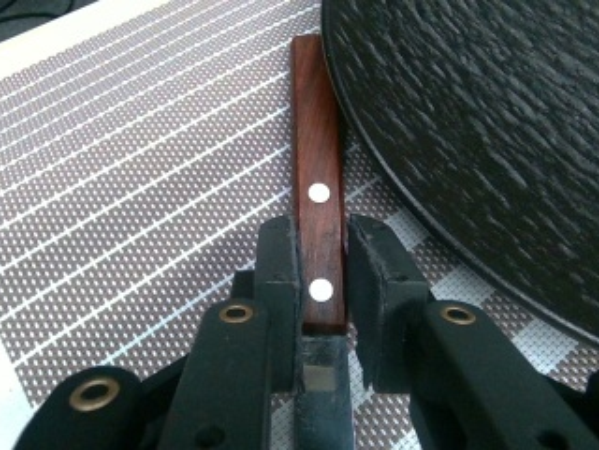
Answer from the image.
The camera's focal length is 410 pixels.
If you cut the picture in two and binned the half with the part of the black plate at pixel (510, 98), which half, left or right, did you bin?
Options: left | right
right
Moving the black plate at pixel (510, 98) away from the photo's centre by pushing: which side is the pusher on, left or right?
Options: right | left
left
